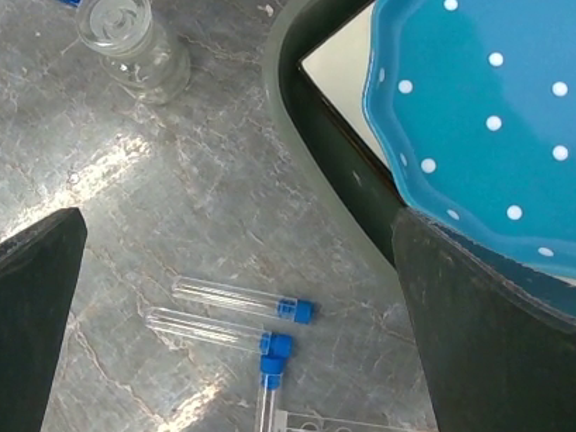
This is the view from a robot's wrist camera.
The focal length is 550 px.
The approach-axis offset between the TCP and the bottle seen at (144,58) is 5.7 in.
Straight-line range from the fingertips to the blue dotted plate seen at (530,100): 8.1 in.
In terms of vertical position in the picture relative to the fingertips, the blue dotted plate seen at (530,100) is further up.
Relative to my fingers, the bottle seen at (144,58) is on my left.
